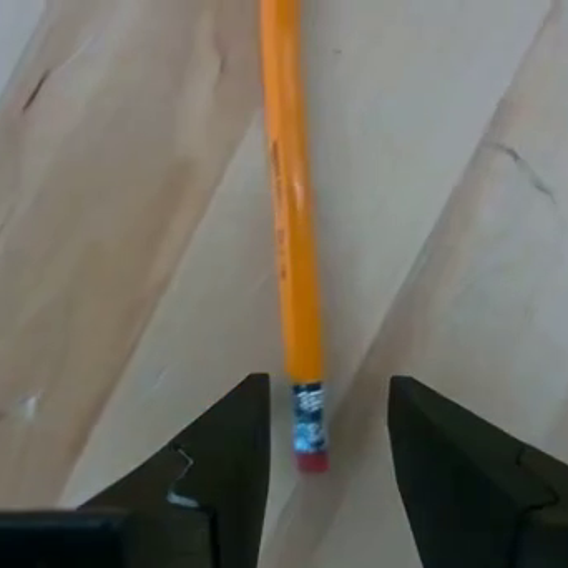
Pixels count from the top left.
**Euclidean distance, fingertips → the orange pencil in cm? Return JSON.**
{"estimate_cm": 6}

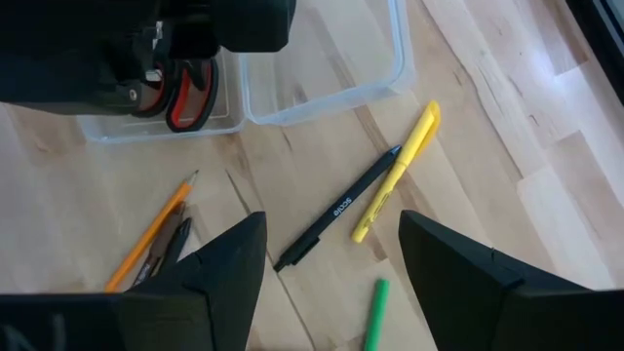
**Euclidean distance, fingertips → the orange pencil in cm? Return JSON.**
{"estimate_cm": 18}

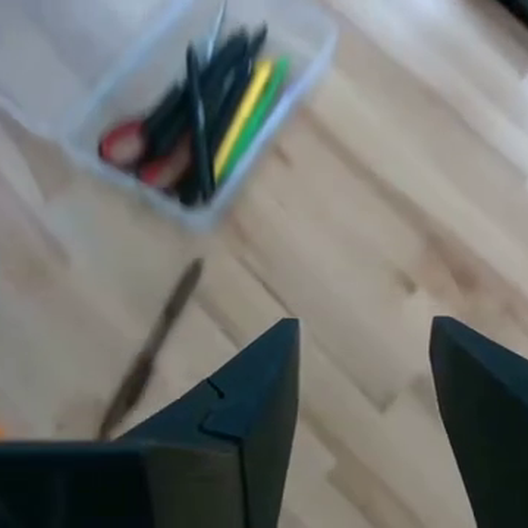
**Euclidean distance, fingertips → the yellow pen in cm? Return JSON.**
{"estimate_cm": 35}

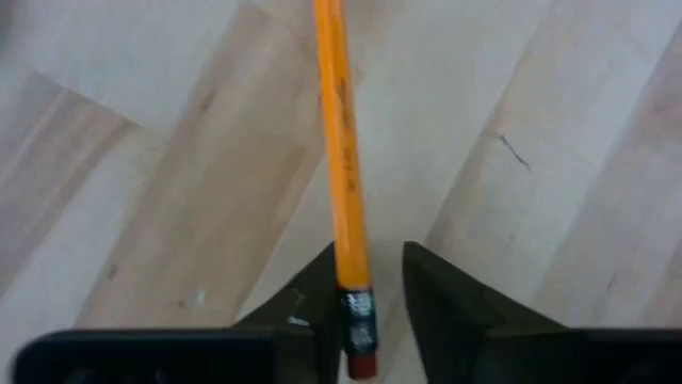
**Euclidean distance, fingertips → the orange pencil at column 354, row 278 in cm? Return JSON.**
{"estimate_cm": 3}

